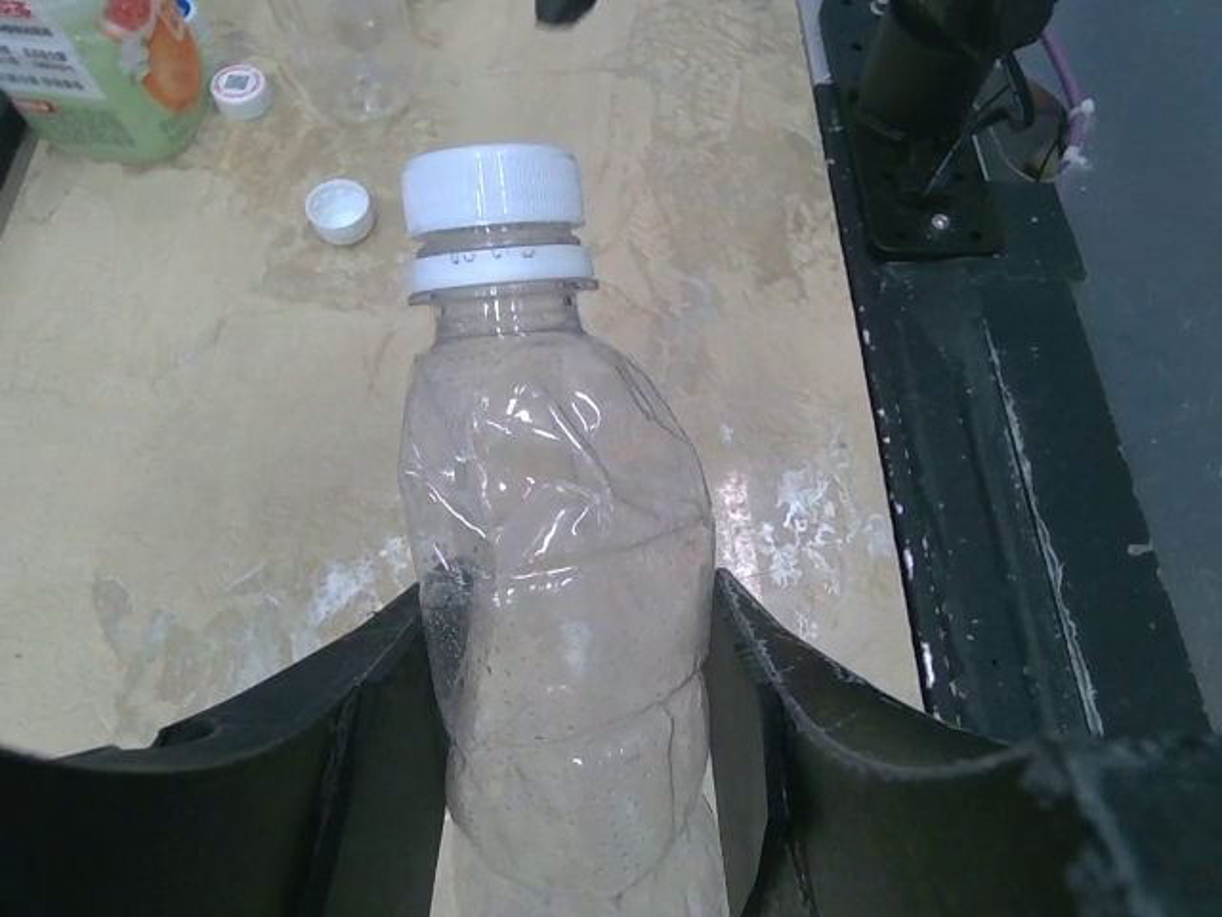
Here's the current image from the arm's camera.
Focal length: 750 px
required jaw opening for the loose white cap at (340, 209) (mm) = 34
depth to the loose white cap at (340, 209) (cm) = 37
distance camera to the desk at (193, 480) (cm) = 32
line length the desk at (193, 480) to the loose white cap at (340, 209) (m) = 0.15
